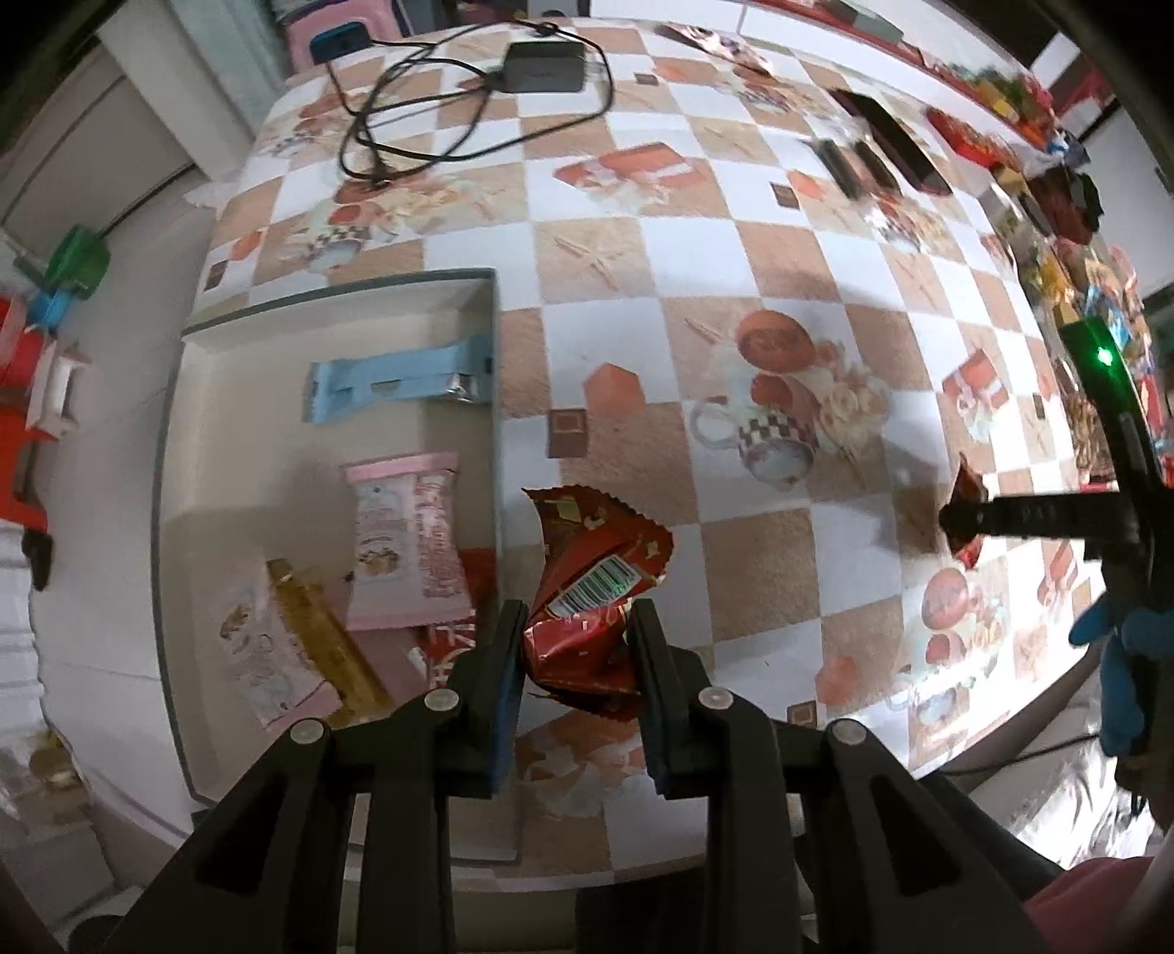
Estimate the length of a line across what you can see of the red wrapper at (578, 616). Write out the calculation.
True size ≈ 4.8 cm
Edge pixels: (562, 701), (604, 493)
Apparent size = √((604 - 562)² + (701 - 493)²) = 212 px
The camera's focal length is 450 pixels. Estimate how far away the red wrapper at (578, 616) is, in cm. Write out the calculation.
Distance from the camera = focal length × true size / apparent size = 450 × 4.8 / 212 = 10.2 cm
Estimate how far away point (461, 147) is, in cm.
23.9
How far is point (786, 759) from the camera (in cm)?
6.3
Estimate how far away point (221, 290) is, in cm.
21.9
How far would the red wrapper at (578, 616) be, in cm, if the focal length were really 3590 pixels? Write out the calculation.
Distance from the camera = focal length × true size / apparent size = 3590 × 4.8 / 212 = 81.3 cm
